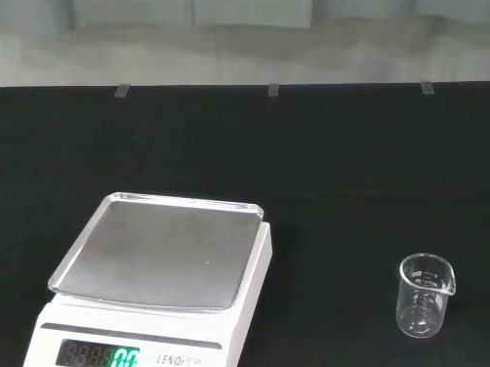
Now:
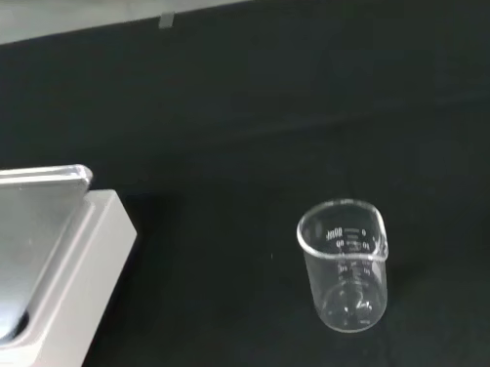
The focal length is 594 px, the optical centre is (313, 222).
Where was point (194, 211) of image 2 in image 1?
[308, 242]
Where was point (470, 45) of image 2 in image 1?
out of view
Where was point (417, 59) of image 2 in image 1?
[464, 156]
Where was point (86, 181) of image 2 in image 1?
[258, 215]
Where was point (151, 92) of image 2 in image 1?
[268, 148]
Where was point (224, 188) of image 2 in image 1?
[328, 230]
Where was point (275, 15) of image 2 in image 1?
[357, 101]
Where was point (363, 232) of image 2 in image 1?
[435, 276]
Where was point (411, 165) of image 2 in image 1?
[458, 234]
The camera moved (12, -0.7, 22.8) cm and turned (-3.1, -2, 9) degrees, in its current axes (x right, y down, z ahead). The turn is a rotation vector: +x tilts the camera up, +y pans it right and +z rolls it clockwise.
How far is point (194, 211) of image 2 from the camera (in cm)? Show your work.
Match in image 1: (308, 242)
Lens distortion: small
Corrected for the turn = (308, 242) rotated by (3.1, 2, -9) degrees = (329, 209)
Disparity in x = 329 - 194 = 135 px
Pixels from centre = 329 - 313 = 16 px
Depth = (focal length * move right - pixels from centre * move ahead) / disparity = (594 * 12 - 16 * 22.8) / 135 = (7128 - 364.8) / 135 = 6763.2 / 135 = 50.1 cm
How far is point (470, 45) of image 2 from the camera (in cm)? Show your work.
Match in image 1: out of view, so can't triangulate
Depth by eye: about 64.3 cm
